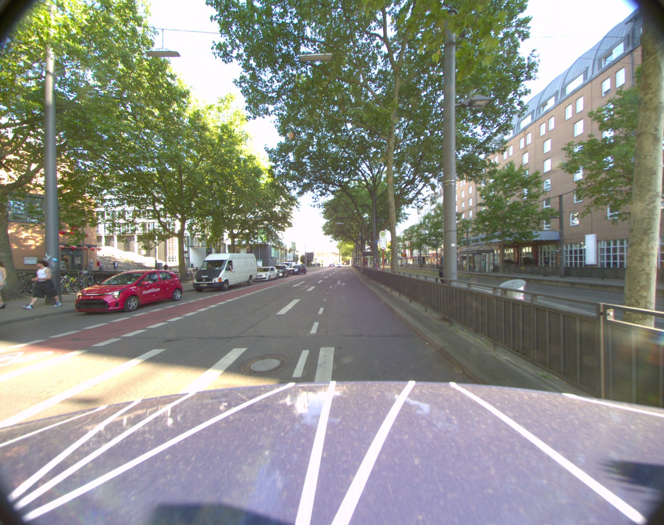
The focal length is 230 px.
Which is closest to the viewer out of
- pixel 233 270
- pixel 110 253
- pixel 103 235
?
pixel 233 270

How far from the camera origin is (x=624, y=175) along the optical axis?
12.7 meters

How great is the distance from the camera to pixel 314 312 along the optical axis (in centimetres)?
806

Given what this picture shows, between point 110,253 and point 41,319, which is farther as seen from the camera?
point 110,253

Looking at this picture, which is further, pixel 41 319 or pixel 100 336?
pixel 41 319

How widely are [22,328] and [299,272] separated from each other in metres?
29.1

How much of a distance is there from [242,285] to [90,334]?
13.9m

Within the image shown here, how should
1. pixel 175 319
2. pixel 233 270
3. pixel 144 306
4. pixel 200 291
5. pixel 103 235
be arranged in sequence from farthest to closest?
1. pixel 103 235
2. pixel 233 270
3. pixel 200 291
4. pixel 144 306
5. pixel 175 319

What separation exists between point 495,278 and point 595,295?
9.93 metres

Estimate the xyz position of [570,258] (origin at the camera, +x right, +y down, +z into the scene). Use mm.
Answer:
(30645, -903, 30153)

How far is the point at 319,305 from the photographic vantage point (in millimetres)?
9355

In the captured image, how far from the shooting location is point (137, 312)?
29.2 feet

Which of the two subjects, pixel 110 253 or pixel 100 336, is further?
pixel 110 253

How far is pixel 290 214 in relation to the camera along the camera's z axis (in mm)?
37301

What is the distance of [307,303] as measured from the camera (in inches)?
383

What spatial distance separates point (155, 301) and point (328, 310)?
23.4ft

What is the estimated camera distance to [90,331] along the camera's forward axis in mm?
6460

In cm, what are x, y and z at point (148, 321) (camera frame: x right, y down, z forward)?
(-587, 179, 741)

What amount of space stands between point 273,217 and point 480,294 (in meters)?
26.0

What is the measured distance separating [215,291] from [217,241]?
19.7 m

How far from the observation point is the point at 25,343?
18.2 feet

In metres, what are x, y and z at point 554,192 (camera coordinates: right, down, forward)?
(30.45, -9.99, 32.02)

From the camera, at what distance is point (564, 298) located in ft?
34.4
